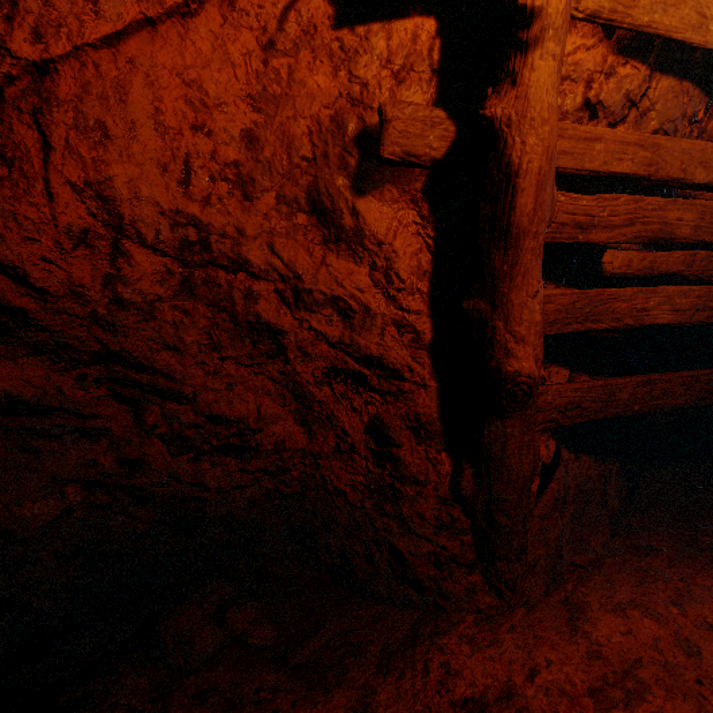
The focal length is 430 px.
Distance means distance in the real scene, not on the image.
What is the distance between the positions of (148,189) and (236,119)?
49cm

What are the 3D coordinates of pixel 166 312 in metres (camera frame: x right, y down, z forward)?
(-0.89, -0.21, 2.10)

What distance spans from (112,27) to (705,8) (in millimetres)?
2826

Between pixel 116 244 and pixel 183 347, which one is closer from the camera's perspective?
pixel 116 244

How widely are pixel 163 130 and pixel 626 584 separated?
10.3 ft

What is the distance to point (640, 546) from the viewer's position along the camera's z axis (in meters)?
2.58

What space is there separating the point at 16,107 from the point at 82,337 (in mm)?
904

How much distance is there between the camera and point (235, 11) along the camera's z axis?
1.88 meters

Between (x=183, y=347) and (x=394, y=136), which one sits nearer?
(x=394, y=136)

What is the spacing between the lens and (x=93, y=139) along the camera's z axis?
172 cm

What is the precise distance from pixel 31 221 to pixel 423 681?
237cm

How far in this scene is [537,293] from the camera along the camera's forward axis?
5.83ft

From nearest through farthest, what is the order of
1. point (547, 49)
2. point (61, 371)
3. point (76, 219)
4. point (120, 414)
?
point (547, 49) < point (76, 219) < point (61, 371) < point (120, 414)

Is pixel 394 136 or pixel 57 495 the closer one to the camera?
pixel 394 136

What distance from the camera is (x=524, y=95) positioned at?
5.18ft

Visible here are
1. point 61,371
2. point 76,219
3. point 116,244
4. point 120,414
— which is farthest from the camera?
point 120,414

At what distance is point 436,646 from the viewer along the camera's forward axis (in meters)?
1.89

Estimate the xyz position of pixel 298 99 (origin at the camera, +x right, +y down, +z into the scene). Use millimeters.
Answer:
(-257, -1172, 1959)

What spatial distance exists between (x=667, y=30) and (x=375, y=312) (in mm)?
2064

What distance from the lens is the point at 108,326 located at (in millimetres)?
2033

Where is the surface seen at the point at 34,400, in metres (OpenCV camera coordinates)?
(-1.44, 0.20, 2.06)

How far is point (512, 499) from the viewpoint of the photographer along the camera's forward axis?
1.93m

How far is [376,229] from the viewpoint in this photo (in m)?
2.02
